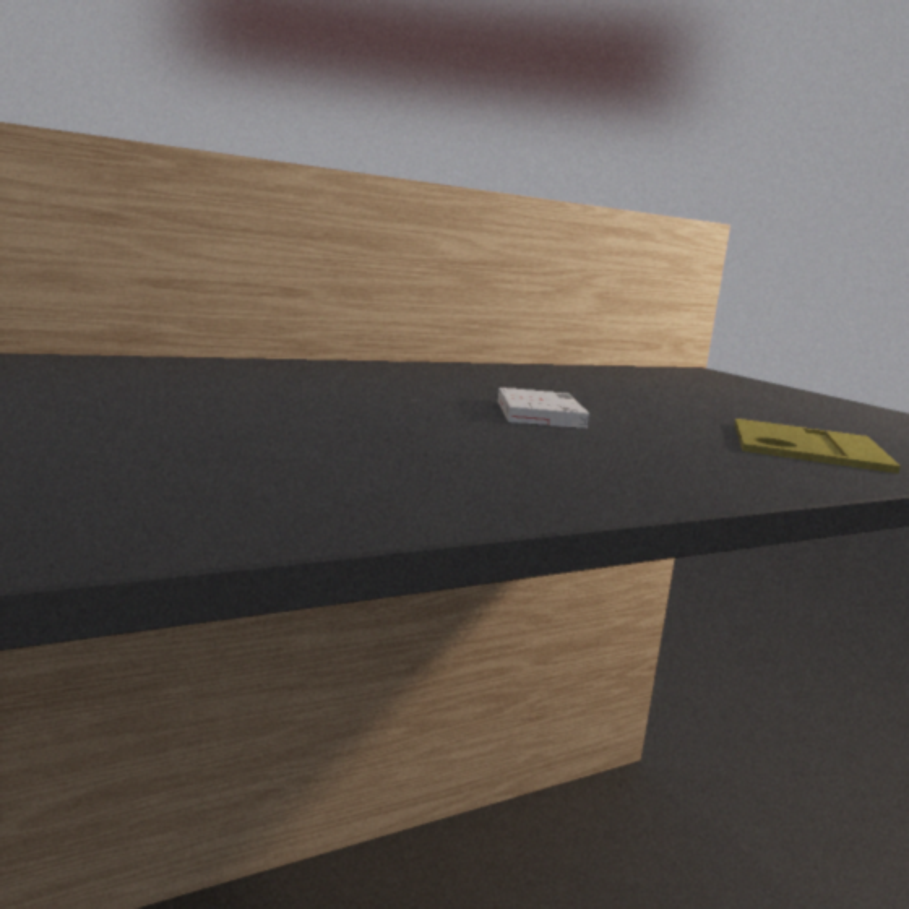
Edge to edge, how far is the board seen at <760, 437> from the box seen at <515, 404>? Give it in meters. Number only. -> 0.157
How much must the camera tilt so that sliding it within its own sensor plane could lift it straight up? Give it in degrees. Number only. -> 14
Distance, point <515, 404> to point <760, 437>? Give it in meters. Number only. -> 0.261
